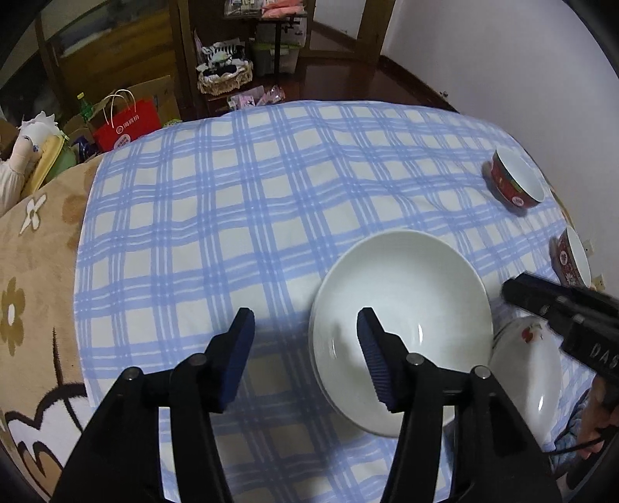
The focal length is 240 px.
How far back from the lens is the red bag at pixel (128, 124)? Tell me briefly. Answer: Looks like 53.2 centimetres.
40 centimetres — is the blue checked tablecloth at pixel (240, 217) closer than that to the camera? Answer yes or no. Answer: Yes.
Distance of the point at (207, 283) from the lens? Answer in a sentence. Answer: I'd say 18.8 centimetres.
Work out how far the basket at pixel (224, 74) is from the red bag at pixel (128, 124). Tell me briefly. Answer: Somewhere around 49.6 centimetres.
